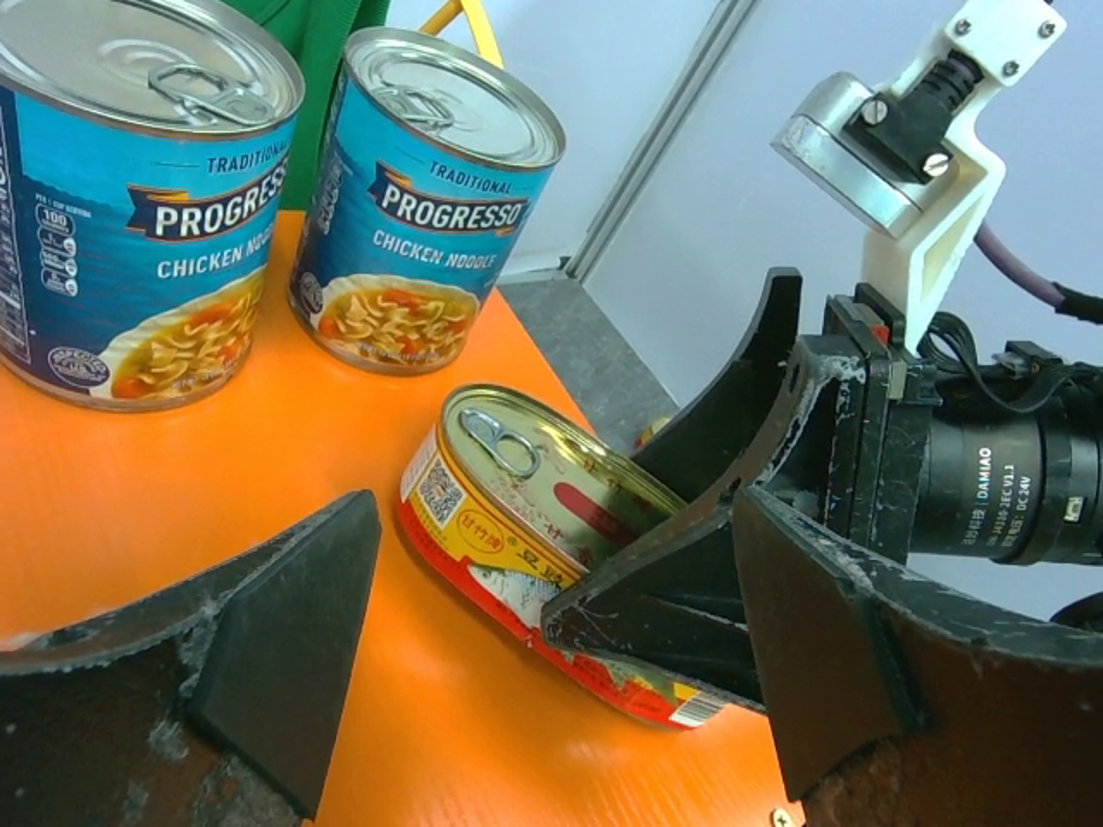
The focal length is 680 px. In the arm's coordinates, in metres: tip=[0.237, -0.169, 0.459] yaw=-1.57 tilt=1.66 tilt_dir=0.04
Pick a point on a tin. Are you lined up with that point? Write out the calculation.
Tin: pixel (442, 150)
Spot straight below the gripper: (417, 679)
Gap right in the picture ≈ -0.043 m (measured in the arm's xy plane; from this camera angle, the point appears right of the landing spot)
Gap up in the picture ≈ 0.122 m
Picture right, in the arm's axes = (cos(yaw), sin(yaw)) = (cos(-1.57), sin(-1.57)) = (0.001, -1.000)
Picture up, in the arm's axes = (-sin(yaw), cos(yaw)) = (1.000, 0.001)
Move = gap right × picture right + gap up × picture up = -0.043 × (0.001, -1.000) + 0.122 × (1.000, 0.001) = (0.122, 0.043) m
Target = tip + move = (0.237, -0.169) + (0.122, 0.043) = (0.359, -0.126) m
Length of the move = √(0.122² + 0.043²) = 0.129 m
Lined up (within 0.02 m)? 0.129 ≥ 0.02, so no
